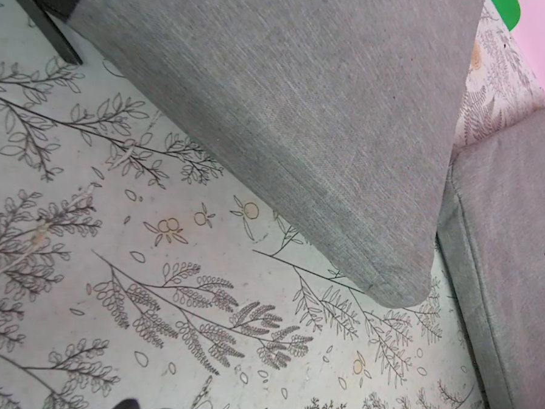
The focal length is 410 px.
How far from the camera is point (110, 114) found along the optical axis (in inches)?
7.12

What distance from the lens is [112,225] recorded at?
6.89 inches

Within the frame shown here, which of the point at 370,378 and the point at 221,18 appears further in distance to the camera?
the point at 370,378

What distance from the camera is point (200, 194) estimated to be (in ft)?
0.65

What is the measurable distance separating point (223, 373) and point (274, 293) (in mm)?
41

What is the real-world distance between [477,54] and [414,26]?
0.657ft

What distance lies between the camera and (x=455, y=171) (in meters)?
0.28

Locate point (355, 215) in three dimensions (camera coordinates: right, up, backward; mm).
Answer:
(43, -5, -202)

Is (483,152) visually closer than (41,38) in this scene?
No

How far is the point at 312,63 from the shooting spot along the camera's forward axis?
0.633ft

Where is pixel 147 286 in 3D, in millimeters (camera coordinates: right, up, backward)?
(-48, -30, -179)

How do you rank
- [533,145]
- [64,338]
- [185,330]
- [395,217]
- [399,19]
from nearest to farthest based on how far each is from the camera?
[64,338] < [185,330] < [395,217] < [399,19] < [533,145]

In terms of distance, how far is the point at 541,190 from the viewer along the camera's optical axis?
357 millimetres

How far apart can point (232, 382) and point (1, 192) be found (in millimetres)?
113

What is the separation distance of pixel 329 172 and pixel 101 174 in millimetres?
95

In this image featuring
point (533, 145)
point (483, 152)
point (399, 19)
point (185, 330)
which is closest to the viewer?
point (185, 330)

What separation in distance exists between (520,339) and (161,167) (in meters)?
0.28

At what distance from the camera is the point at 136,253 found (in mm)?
178

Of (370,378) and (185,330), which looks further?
(370,378)

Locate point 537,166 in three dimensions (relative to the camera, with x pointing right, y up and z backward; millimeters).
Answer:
(266, 34, -364)

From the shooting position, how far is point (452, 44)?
29.3 centimetres

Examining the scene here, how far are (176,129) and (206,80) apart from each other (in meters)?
0.04

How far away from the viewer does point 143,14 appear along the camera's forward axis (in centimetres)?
15.0
